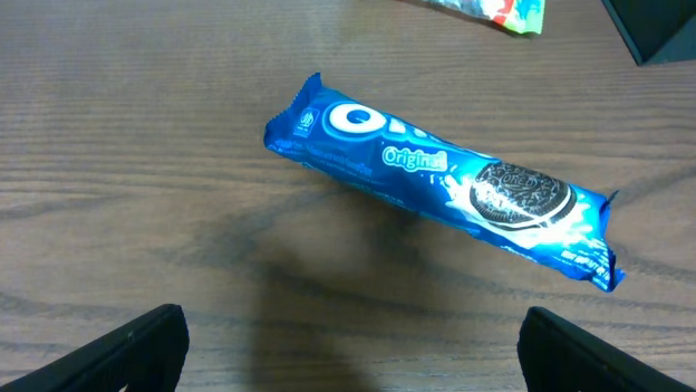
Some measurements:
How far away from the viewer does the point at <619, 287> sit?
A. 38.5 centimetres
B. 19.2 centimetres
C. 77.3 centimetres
B
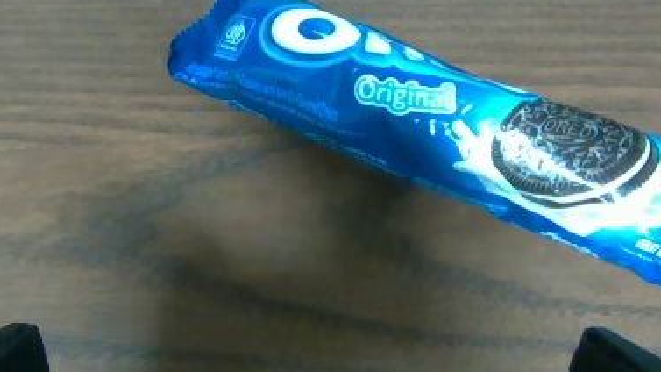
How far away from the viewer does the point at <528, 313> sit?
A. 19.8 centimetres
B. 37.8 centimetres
A
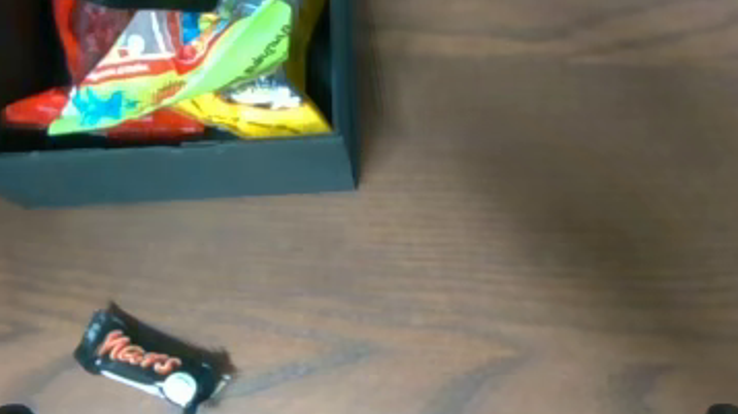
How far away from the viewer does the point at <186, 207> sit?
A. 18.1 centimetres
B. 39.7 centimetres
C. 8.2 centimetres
B
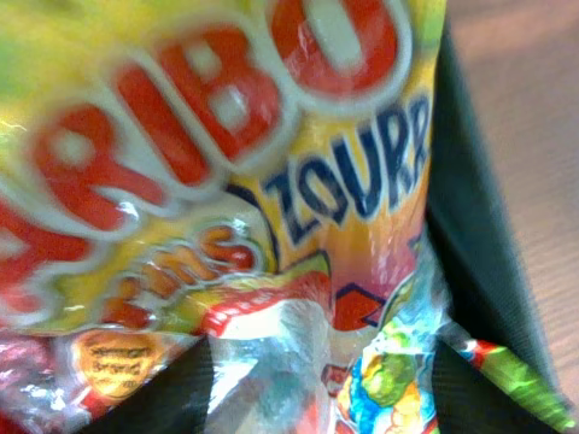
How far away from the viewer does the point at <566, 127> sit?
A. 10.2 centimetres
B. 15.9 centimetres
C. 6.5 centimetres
B
